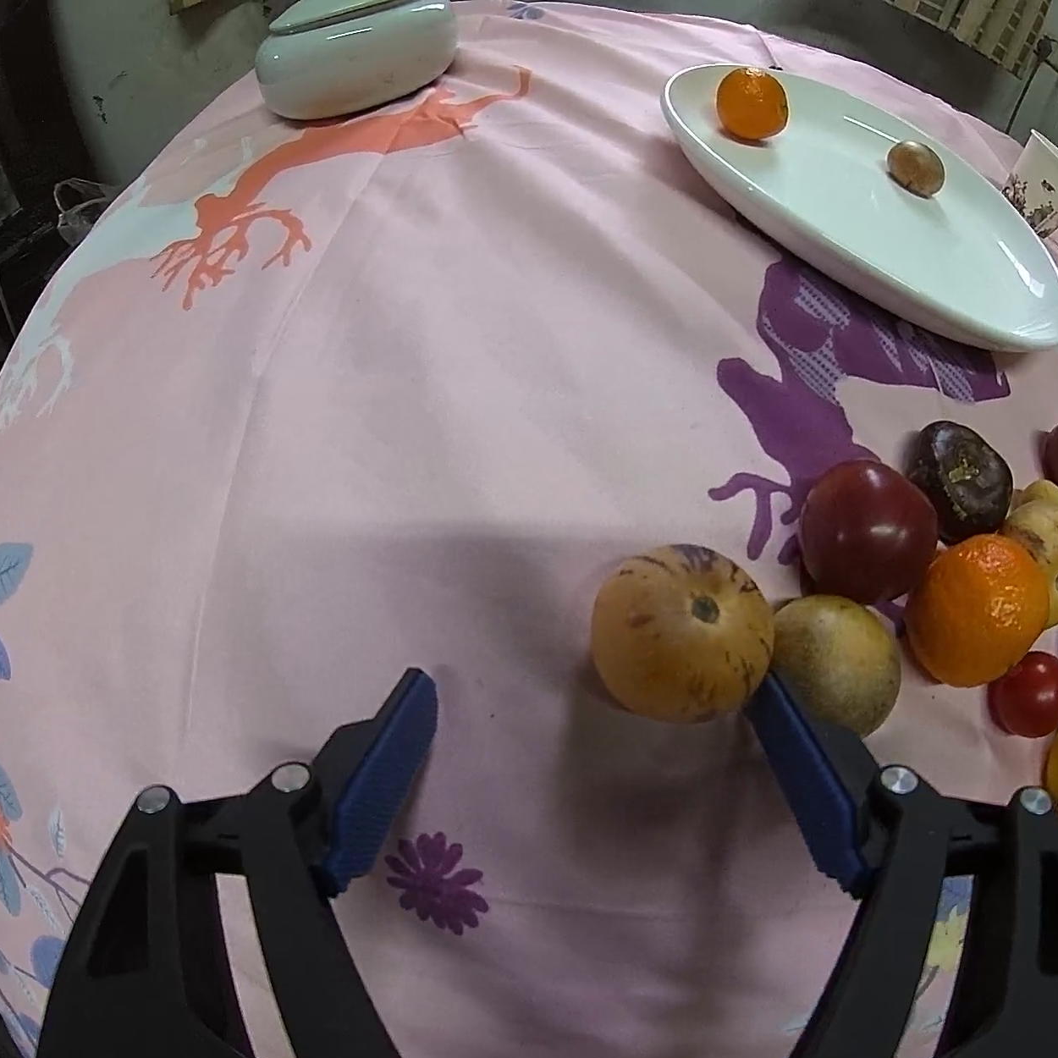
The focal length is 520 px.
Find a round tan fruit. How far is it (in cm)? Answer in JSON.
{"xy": [680, 620], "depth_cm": 10.5}
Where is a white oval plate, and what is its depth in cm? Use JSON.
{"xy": [953, 261], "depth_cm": 20.9}
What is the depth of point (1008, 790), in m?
0.12
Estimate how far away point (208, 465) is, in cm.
13.5
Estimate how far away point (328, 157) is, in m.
0.20
